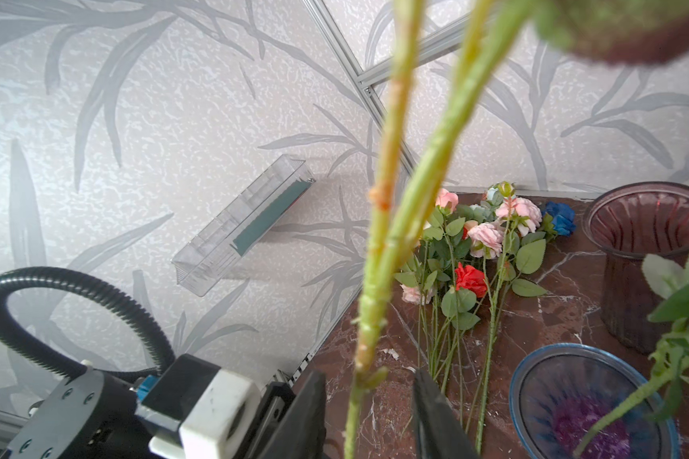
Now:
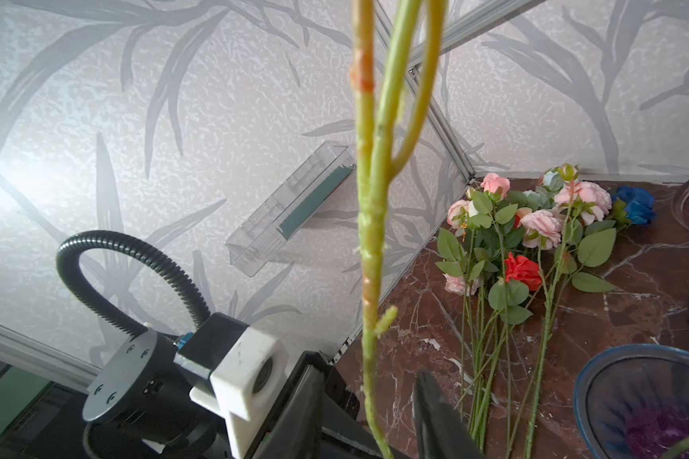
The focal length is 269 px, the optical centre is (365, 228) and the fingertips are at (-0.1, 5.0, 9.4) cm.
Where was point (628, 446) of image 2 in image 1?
[555, 435]
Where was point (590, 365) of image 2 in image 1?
[522, 365]
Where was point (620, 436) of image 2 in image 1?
[548, 426]
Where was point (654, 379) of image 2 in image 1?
[571, 373]
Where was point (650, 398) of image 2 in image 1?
[570, 390]
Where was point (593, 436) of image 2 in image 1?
[524, 429]
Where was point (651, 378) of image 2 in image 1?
[569, 372]
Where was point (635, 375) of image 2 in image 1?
[557, 371]
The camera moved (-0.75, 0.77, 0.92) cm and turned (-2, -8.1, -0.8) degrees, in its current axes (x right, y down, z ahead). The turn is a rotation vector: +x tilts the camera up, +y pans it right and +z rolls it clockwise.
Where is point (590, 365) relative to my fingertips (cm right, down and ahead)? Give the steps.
In image 1: (522, 365)
Lens distortion: small
Without the rotation = (522, 365) rotated by (2, 8.1, 0.8) degrees = (572, 369)
Parallax in x = 572 − 590 = -18 px
Pixels from centre = 572 − 365 = 207 px
Depth = (focal length × move right − pixels from centre × move ahead) ÷ parallax = (269 × (-0.75) − 207 × 0.92) ÷ (-18) = (-201.75 − 190.44) ÷ (-18) = -392.19 ÷ (-18) = 21.8 cm
Right of the camera ≈ 18.3 cm
Down from the camera ≈ 10.4 cm
Offset = (right, down, depth) − fingertips = (18.3, 10.4, 21.8) − (-0.1, 5.0, 9.4) = (18.4, 5.4, 12.4) cm
Between the fingers? no
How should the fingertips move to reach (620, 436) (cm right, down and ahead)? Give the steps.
In image 1: (548, 426)
Lens distortion: small
Without the rotation = (548, 426) rotated by (2, 8.1, 0.8) degrees = (601, 436)
Parallax in x = 601 − 620 = -19 px
Pixels from centre = 601 − 365 = 236 px
Depth = (focal length × move right − pixels from centre × move ahead) ÷ parallax = (269 × (-0.75) − 236 × 0.92) ÷ (-19) = (-201.75 − 217.12) ÷ (-19) = -418.87 ÷ (-19) = 22.0 cm
Right of the camera ≈ 21.0 cm
Down from the camera ≈ 15.9 cm
Offset = (right, down, depth) − fingertips = (21.0, 15.9, 22.0) − (-0.1, 5.0, 9.4) = (21.1, 10.9, 12.6) cm
Between the fingers? no
